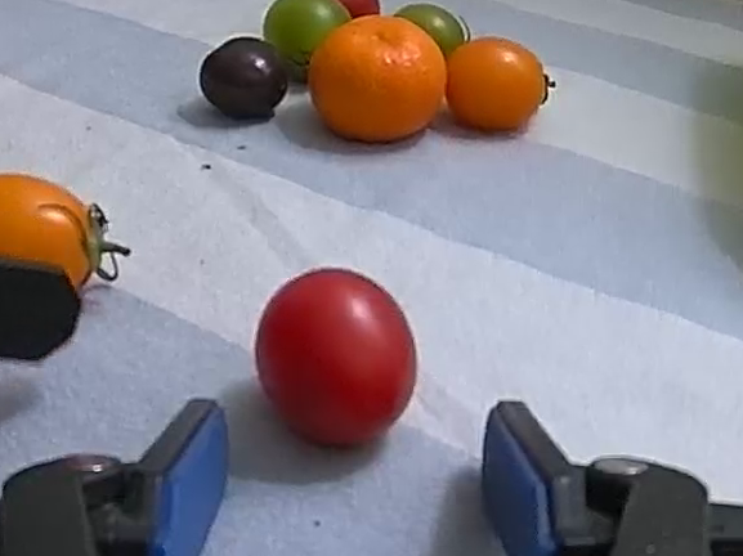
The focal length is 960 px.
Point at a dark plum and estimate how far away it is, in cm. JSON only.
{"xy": [242, 77], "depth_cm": 28.0}
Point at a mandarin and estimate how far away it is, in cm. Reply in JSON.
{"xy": [377, 77], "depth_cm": 26.5}
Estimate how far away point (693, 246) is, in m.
0.237
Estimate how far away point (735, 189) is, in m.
0.266
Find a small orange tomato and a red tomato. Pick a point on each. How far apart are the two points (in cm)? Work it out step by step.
Small orange tomato: pixel (493, 84), depth ≈ 27.9 cm
Red tomato: pixel (336, 358), depth ≈ 16.0 cm
Offset in the image plane ≈ 7.5 cm
Depth offset = 27.9 - 16.0 = 11.9 cm
Straight-line distance = √(offset in the image plane² + depth offset²) = √(7.5² + 11.9²) = 14.1 cm
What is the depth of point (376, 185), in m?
0.258
